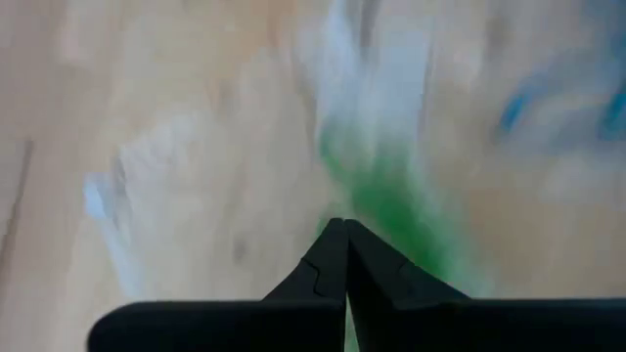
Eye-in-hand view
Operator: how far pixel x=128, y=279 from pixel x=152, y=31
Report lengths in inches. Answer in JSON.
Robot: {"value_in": 4.8}
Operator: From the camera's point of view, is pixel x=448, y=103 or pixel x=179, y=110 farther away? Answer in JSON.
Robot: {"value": "pixel x=179, y=110"}
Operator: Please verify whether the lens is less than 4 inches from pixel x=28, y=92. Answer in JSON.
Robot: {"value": false}
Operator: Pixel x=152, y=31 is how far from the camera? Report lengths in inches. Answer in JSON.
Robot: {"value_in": 6.2}
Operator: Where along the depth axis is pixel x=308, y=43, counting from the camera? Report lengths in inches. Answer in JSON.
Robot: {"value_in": 5.5}
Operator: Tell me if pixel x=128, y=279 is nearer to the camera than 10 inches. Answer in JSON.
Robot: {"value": true}
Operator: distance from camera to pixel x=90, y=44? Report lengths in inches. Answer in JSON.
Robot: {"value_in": 6.5}
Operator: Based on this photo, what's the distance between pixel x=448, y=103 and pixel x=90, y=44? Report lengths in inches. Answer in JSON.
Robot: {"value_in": 7.1}
